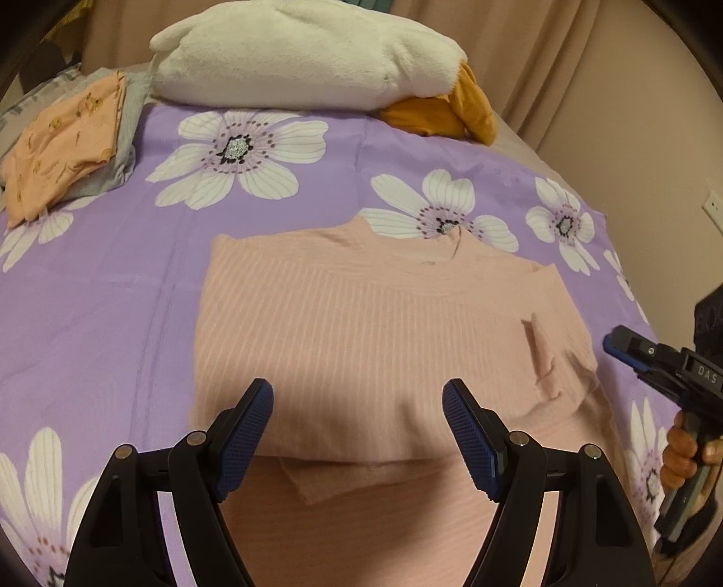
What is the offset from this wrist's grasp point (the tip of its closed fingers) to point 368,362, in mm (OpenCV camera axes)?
(6, 0, 49)

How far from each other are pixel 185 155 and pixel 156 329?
0.283 metres

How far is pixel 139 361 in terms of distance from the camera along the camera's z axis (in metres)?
0.142

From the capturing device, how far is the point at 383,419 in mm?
158

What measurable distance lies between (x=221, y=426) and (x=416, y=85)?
431 mm

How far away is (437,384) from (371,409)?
52 mm

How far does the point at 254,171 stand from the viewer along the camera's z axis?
0.979 feet

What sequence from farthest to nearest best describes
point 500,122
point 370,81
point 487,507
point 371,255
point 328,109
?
1. point 500,122
2. point 328,109
3. point 370,81
4. point 371,255
5. point 487,507

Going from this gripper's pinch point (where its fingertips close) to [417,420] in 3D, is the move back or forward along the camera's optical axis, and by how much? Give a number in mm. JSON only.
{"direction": "forward", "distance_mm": 32}

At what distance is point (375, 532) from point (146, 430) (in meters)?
0.145

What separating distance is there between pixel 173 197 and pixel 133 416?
0.778ft

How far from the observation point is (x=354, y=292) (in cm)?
21.5

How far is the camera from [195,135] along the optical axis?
0.939 ft

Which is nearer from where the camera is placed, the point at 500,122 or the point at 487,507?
the point at 487,507

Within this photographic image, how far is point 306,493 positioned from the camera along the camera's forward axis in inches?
4.57

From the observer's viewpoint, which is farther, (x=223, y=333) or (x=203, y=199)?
(x=203, y=199)

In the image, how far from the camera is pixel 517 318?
240mm

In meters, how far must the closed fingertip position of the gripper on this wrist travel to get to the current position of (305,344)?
0.060

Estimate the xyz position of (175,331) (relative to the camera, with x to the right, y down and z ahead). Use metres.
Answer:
(-0.129, 0.015, 0.163)

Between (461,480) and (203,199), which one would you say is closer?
(461,480)

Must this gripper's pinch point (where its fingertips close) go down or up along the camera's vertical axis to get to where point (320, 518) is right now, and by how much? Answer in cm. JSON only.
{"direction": "down", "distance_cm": 7.5}

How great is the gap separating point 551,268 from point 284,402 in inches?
13.51

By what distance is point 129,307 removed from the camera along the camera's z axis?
16.1 cm

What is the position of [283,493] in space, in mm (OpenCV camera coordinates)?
(-41, 97, 120)

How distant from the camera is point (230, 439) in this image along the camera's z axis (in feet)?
0.251

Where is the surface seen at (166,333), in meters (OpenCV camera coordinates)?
(-0.135, 0.017, 0.160)

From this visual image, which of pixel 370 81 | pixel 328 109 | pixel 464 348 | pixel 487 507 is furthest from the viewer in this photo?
pixel 328 109
